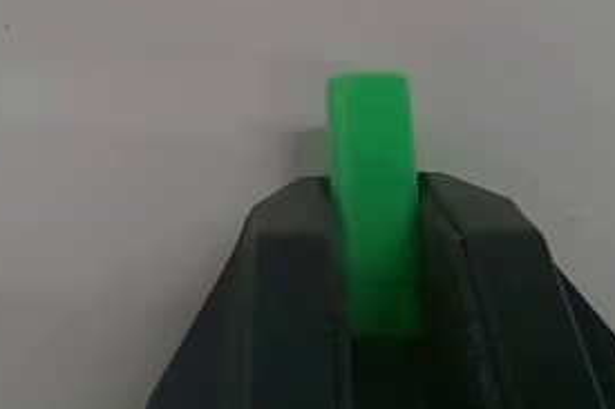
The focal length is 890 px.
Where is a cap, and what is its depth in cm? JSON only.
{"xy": [372, 186], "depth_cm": 9.1}
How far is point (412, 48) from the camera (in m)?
0.12
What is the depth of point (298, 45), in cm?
12.1
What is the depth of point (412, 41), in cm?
11.9
